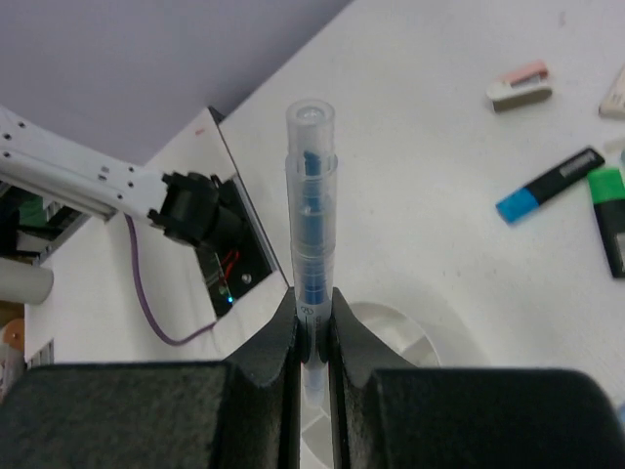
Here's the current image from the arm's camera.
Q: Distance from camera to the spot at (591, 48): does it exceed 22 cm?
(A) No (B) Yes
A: B
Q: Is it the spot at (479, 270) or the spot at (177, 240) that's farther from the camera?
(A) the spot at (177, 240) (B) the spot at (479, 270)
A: A
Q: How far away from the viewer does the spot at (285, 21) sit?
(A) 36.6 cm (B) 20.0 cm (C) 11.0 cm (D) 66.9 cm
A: D
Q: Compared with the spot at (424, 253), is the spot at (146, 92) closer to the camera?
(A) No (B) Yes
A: A
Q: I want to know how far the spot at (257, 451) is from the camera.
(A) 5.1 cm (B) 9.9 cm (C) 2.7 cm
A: A
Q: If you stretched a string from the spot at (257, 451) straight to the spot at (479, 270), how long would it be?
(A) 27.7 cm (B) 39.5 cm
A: B
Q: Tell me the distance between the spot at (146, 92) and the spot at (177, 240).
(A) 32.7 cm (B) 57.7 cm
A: A
